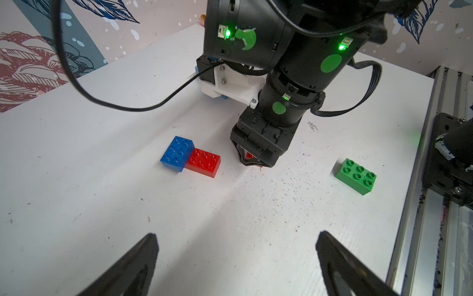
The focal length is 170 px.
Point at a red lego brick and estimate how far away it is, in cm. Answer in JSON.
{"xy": [204, 161], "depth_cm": 27.5}
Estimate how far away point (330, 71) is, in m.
0.128
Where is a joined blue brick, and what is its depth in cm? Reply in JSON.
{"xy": [175, 158], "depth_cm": 25.8}
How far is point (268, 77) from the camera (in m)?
0.168
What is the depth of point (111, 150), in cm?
30.9
